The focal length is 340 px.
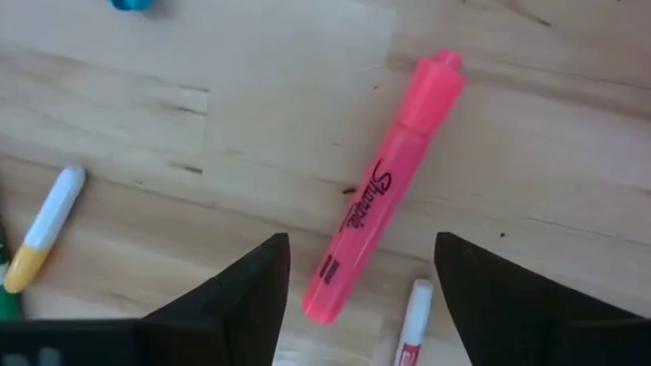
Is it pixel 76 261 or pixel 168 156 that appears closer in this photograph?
pixel 168 156

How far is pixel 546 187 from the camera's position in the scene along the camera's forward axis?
0.136m

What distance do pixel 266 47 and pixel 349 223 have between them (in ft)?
0.260

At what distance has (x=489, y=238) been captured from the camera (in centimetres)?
14.6

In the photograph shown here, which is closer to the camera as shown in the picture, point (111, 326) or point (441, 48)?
point (111, 326)

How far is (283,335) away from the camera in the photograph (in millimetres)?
180

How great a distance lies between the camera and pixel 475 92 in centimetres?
13.1

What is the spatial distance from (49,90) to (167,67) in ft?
0.209

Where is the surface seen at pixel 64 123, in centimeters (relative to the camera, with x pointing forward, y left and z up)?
(16.6, 12.6, 2.9)

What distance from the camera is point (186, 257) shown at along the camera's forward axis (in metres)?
0.176

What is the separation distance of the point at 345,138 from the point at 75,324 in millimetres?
119

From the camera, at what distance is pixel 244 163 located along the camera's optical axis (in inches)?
6.13

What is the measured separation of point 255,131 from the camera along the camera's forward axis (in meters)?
0.151

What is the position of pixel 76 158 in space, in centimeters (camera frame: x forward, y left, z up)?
(17.0, 12.4, 1.2)

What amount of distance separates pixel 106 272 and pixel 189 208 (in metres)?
0.069

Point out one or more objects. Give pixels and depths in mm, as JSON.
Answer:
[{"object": "yellow-tipped white marker", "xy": [45, 227], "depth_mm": 174}, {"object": "pink Sharpie highlighter", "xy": [384, 188], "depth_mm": 131}, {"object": "red cap", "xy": [410, 330], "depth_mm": 156}]

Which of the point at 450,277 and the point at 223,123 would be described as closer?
the point at 450,277

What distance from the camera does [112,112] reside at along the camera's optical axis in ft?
0.525
